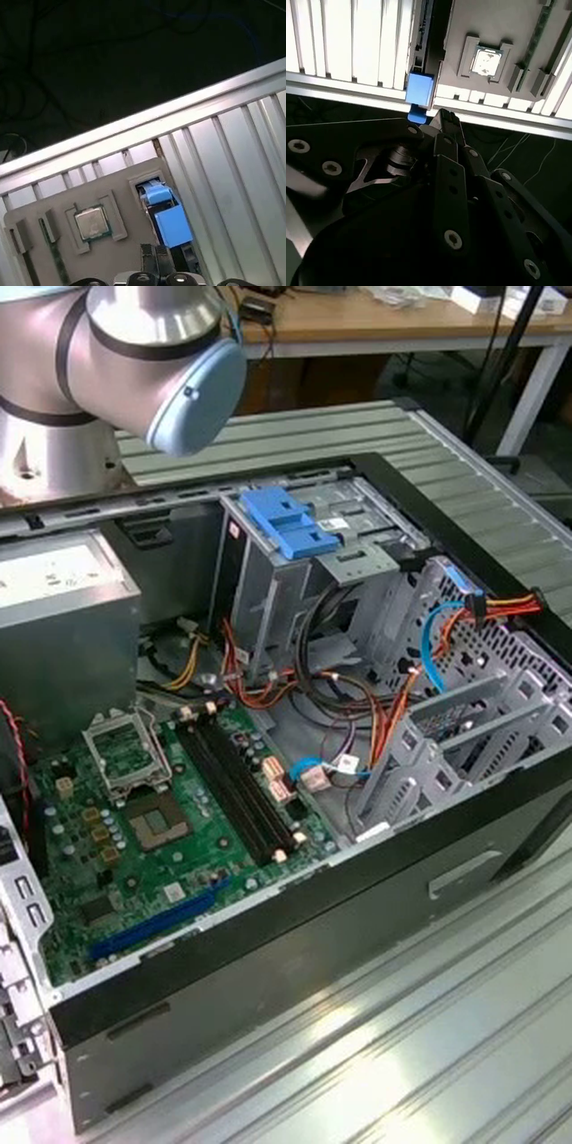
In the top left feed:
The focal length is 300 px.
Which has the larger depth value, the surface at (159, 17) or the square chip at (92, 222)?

That would be the surface at (159, 17).

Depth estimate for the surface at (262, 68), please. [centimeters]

It's 38 centimeters away.

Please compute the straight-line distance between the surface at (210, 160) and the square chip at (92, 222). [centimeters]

Roughly 16 centimeters in a straight line.

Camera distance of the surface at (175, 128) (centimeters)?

Roughly 37 centimeters from the viewpoint.

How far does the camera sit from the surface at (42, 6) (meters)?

Somewhere near 1.21 meters.

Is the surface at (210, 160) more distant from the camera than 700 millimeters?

No

